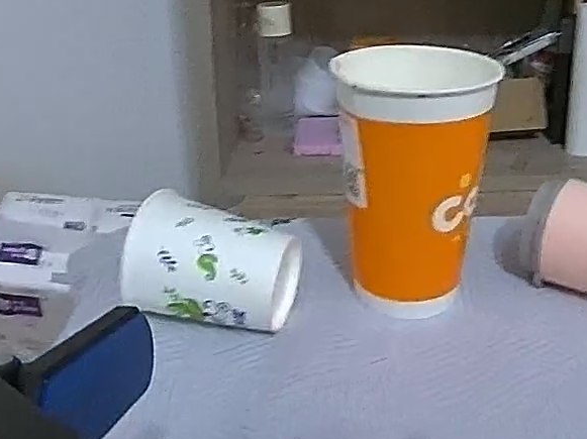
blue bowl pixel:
blue bowl not found
orange paper cup in view:
true
object width the white leaf-print paper cup:
5.9 cm
white-clothed table position in the image:
column 396, row 405
